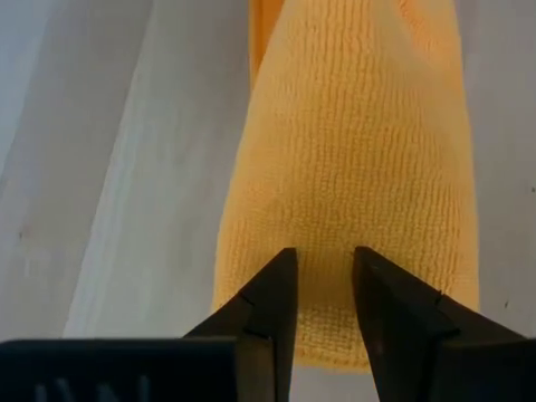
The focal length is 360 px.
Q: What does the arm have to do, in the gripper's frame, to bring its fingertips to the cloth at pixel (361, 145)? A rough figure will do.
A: Right 0.02m, up 0.03m, forward 0.03m
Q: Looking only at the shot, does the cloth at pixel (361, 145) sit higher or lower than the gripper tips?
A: Higher
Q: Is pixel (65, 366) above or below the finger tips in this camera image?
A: Below
